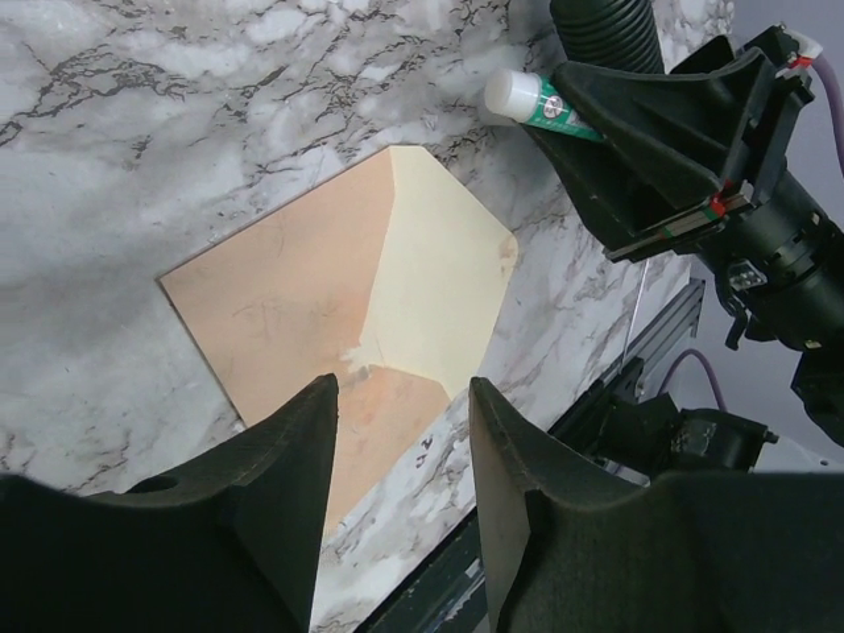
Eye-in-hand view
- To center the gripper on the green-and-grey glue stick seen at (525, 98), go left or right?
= right
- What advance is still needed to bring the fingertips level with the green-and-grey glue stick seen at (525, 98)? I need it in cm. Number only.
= 11.9
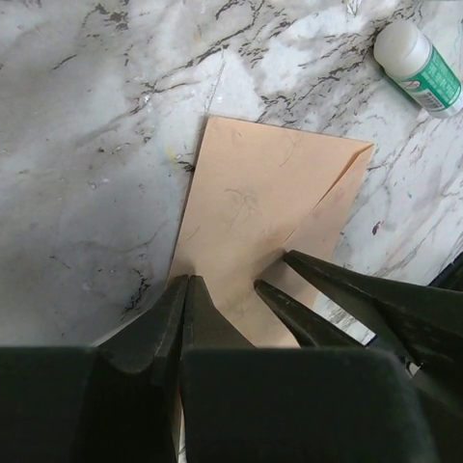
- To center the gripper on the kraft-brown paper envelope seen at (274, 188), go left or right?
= right
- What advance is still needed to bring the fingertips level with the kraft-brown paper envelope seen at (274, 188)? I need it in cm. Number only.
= 3.8
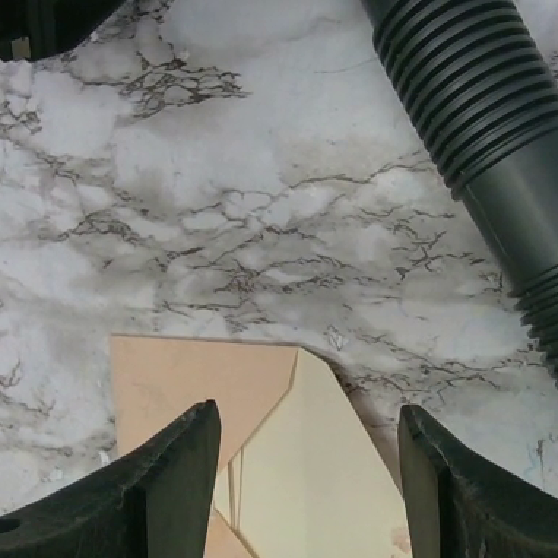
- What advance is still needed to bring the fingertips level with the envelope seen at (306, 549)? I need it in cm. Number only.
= 2.5
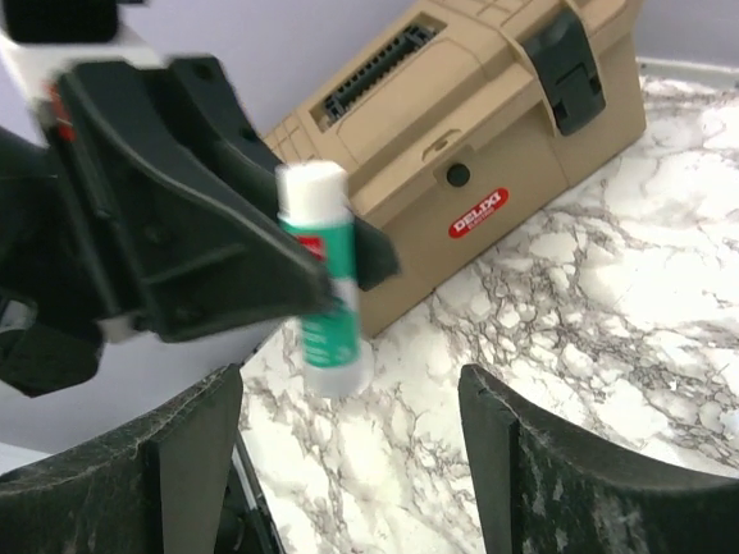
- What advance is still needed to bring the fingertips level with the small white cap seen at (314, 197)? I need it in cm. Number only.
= 2.9
